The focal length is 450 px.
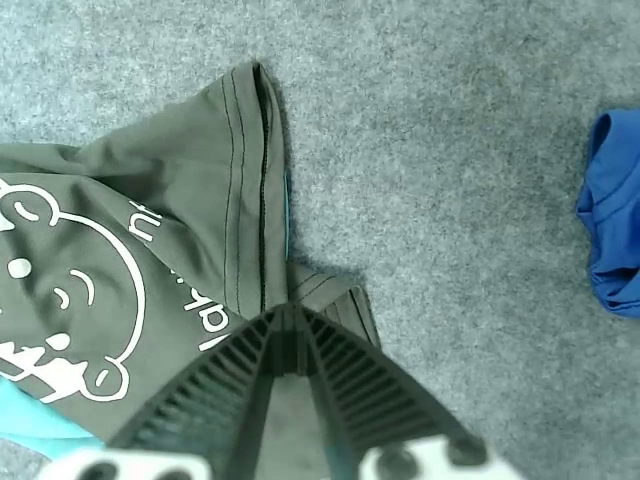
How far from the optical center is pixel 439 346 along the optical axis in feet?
0.84

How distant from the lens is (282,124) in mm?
249

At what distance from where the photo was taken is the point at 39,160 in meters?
0.24

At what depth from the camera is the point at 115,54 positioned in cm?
25.3

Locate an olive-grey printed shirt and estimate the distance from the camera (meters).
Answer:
(151, 230), 0.227 meters

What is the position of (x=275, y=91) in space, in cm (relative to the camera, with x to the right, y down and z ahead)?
(-2.3, -8.2, 24.7)

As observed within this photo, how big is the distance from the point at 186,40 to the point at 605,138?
0.22 m

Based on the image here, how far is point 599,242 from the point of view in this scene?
0.23 meters

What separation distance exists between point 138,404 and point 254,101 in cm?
17.4

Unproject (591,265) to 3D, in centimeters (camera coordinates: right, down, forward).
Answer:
(14.4, 1.3, 23.9)

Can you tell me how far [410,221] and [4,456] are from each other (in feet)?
0.96

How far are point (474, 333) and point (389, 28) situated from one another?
17.3 centimetres

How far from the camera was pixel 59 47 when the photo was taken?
0.26m

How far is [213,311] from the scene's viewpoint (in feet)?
0.78

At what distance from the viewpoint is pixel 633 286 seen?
22.3 cm
